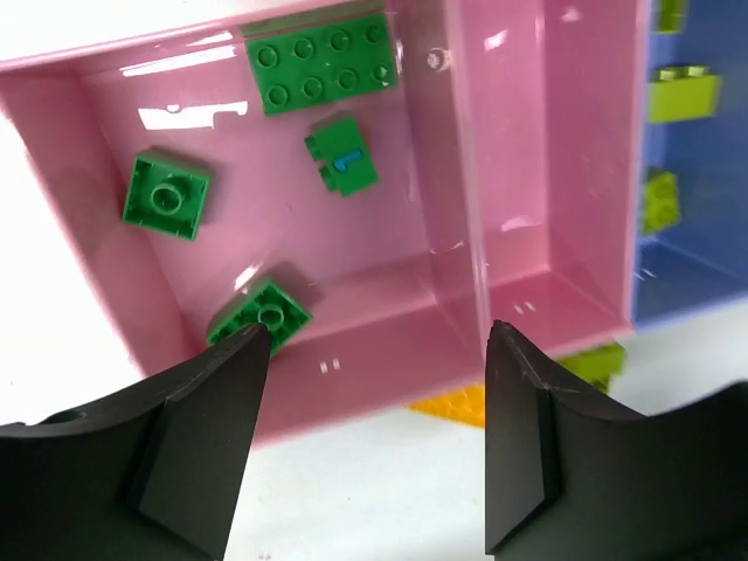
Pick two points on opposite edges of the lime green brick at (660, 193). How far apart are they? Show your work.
Physical span ≈ 3.5 cm
Edge pixels: (660, 170), (660, 230)
Span in the image = 230 − 170 = 60 px
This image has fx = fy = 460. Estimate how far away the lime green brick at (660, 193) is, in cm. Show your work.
Depth = focal length × physical span / span in the image = 460 × 3.5 / 60 = 26.8 cm
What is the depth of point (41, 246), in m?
0.224
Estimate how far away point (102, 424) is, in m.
0.074
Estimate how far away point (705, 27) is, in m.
0.222
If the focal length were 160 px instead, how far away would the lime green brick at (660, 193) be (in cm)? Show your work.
Depth = focal length × physical span / span in the image = 160 × 3.5 / 60 = 9.3 cm
